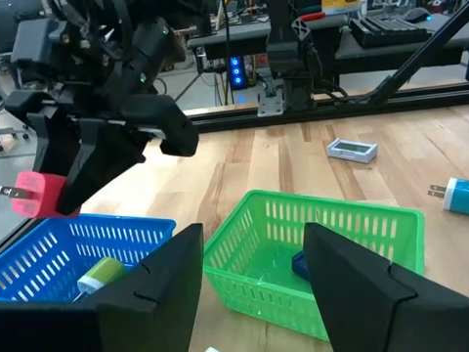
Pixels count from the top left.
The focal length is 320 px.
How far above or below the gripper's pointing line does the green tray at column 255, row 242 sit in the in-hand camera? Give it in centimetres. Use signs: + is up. -11.0
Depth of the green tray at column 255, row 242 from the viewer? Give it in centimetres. 31.2
